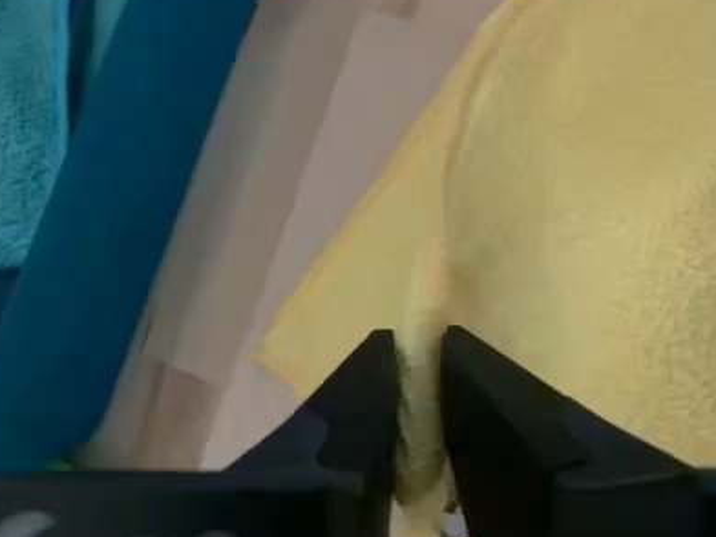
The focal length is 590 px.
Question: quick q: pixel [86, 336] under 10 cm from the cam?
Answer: Nope

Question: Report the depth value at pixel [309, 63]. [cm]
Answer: Around 22.2 cm

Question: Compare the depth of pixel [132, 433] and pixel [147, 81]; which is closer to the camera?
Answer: Pixel [147, 81]

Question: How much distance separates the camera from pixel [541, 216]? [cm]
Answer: Around 17.4 cm

